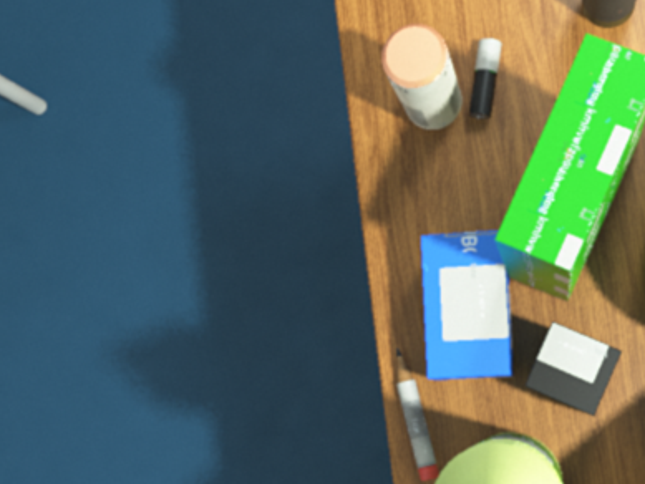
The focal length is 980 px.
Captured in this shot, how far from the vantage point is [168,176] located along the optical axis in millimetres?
1725

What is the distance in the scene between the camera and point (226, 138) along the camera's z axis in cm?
171.1

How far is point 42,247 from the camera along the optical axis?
1.760 metres

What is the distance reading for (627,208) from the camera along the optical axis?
2.852ft

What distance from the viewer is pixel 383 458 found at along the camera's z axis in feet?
5.125

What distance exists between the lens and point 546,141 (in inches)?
26.74

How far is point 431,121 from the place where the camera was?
2.929ft

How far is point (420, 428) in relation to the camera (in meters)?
0.866
